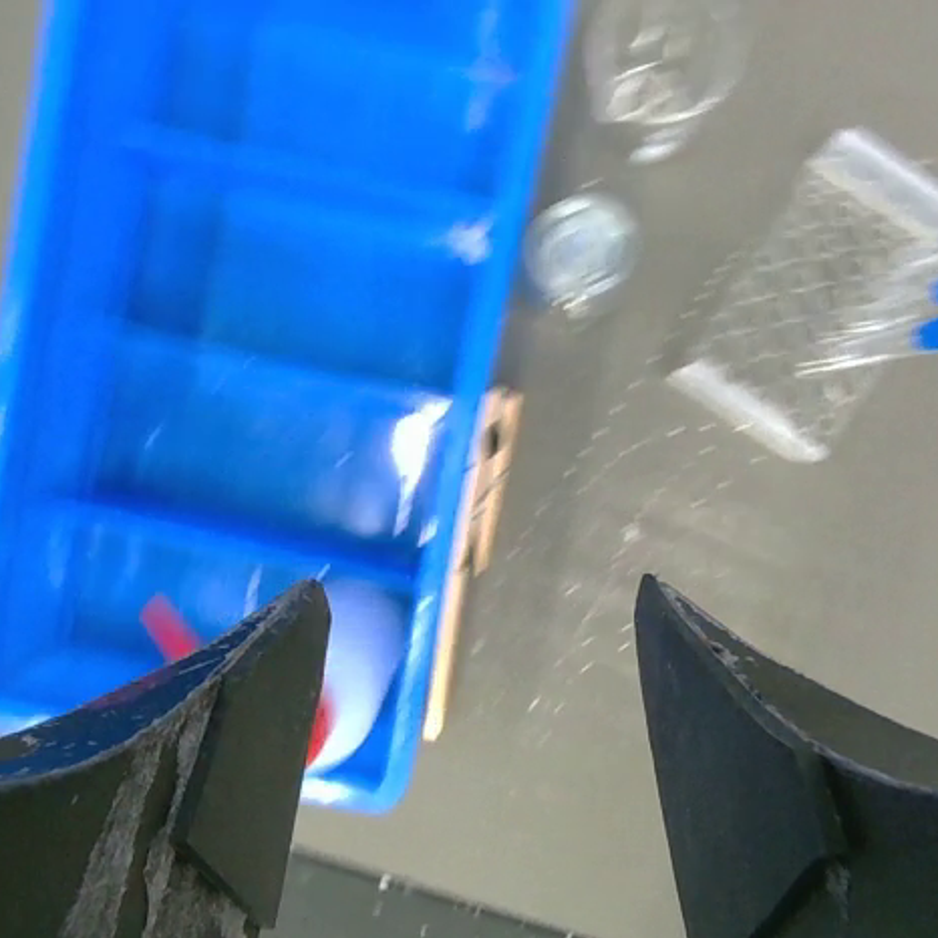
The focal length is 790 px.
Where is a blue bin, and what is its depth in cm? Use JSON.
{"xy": [274, 202], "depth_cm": 38.6}
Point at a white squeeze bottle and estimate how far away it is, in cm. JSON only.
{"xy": [365, 649], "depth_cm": 32.9}
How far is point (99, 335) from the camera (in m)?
0.374
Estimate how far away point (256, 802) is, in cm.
10.5
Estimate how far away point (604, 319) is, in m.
0.394
